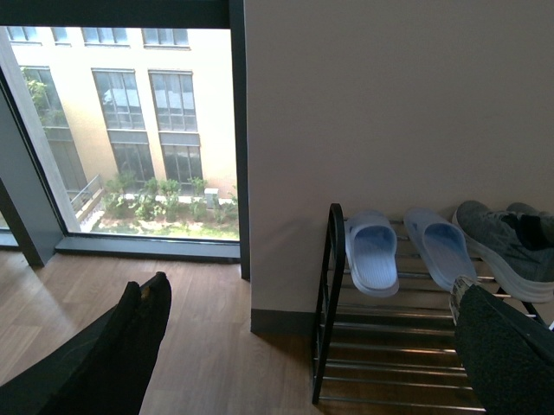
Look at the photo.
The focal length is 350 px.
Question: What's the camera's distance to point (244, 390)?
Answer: 873 mm

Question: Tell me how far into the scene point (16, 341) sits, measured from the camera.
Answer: 978 mm

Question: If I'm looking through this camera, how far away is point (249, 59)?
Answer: 575 mm

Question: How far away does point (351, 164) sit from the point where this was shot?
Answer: 668 mm

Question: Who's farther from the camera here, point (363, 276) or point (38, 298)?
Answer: point (38, 298)

